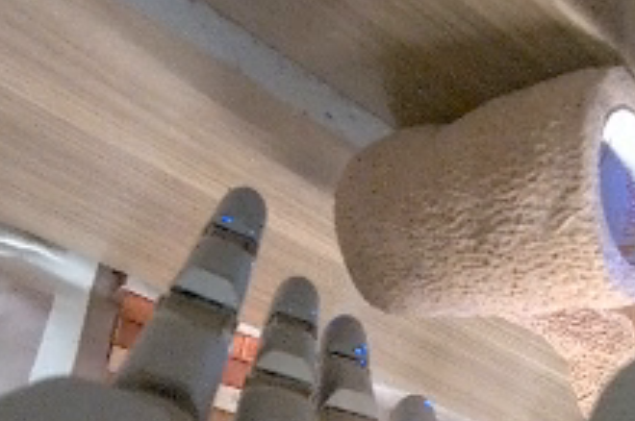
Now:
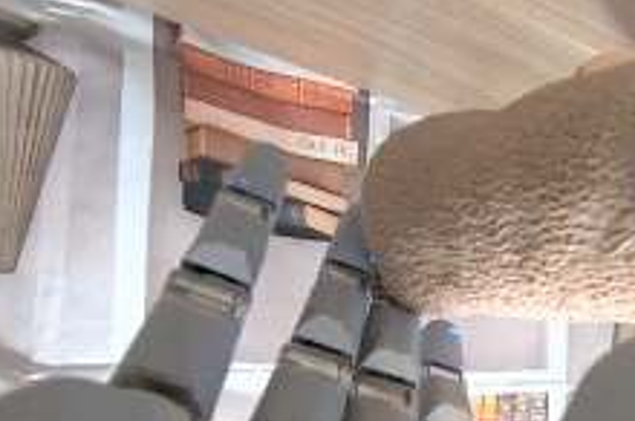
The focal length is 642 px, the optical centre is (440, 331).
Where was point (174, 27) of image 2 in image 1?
[119, 275]
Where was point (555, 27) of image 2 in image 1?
[507, 343]
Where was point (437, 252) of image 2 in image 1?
moved
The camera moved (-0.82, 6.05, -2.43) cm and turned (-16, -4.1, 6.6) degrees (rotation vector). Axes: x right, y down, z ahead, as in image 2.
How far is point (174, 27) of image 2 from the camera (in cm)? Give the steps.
In image 1: (119, 275)
Lens distortion: small, but non-square pixels can throw off triangulation
Depth by eye ≈ 42.0 cm
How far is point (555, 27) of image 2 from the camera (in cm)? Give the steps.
In image 1: (507, 343)
Lens distortion: small, but non-square pixels can throw off triangulation
Depth by eye ≈ 35.4 cm
